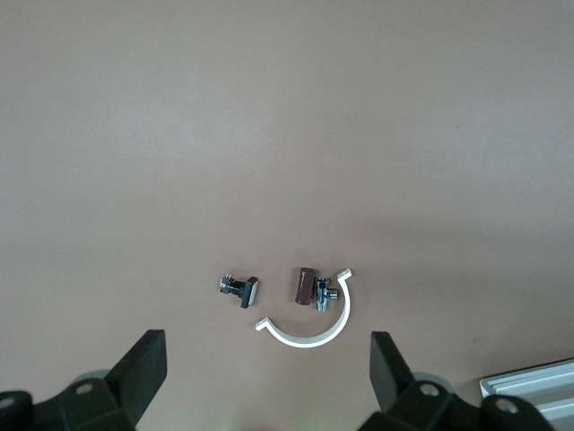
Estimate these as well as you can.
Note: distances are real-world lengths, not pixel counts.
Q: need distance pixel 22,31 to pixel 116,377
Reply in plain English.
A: It comes to 71.5 cm.
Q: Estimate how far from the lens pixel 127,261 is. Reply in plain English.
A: That's 63.6 cm.
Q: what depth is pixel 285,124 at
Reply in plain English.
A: About 59.2 cm from the camera.
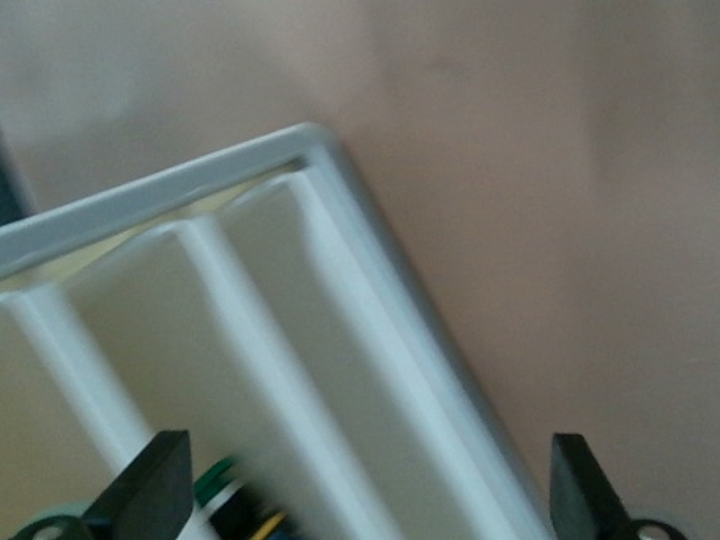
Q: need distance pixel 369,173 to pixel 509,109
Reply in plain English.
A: It comes to 8.8 cm.
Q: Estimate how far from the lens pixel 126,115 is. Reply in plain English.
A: That's 43.5 cm.
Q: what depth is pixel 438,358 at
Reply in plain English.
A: About 31.3 cm from the camera.
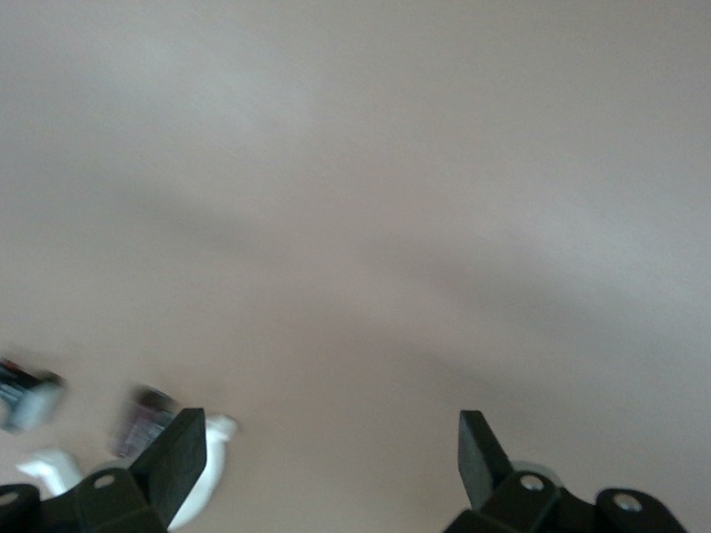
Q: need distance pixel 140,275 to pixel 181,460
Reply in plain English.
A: It comes to 29.1 cm.
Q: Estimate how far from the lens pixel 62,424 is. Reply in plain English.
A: That's 41.3 cm.
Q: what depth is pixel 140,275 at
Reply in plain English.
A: About 38.0 cm from the camera.
